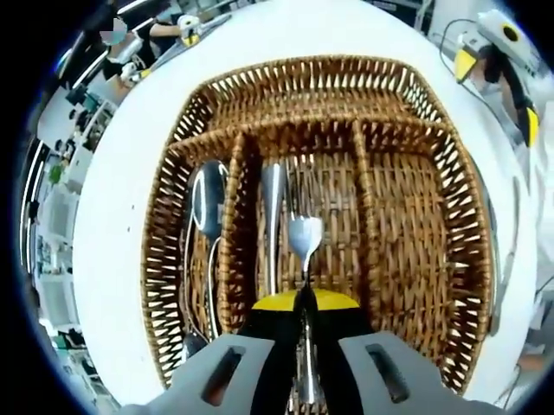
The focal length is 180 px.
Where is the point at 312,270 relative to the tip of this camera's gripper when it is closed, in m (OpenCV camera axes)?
(0.015, -0.009, 0.004)

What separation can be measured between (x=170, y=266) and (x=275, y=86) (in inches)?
8.70

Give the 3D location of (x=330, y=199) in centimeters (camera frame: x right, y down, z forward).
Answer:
(2.6, -1.0, 14.1)

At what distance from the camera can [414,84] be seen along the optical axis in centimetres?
13.2

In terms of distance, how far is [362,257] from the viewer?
0.406 feet

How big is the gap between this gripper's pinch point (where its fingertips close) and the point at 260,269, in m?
0.027

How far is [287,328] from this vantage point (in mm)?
68

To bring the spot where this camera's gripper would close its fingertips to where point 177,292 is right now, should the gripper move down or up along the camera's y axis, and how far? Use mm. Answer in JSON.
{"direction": "down", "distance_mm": 26}

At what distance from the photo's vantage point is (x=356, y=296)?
0.119m

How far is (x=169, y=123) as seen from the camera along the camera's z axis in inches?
8.48

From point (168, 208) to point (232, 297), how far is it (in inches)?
4.09

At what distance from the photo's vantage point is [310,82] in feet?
0.557

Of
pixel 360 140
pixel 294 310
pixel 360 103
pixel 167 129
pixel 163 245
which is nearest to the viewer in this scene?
pixel 294 310

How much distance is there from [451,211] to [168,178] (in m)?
0.259

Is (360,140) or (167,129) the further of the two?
(167,129)

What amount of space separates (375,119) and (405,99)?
0.343 ft

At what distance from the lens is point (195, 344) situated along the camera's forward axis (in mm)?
114

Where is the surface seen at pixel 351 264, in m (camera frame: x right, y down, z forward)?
(0.040, 0.037, 0.126)

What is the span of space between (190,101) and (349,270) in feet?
0.766

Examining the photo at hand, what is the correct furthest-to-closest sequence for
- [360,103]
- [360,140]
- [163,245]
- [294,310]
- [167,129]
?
1. [167,129]
2. [360,103]
3. [163,245]
4. [360,140]
5. [294,310]

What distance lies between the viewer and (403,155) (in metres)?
0.142

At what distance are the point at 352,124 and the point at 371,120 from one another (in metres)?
0.015

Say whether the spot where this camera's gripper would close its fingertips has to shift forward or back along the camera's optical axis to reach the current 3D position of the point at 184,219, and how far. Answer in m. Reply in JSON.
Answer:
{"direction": "forward", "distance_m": 0.031}

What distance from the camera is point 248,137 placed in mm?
132

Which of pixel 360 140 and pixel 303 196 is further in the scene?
pixel 303 196

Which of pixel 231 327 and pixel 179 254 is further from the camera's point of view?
pixel 179 254

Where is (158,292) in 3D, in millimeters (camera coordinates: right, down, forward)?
(-123, 72, 118)
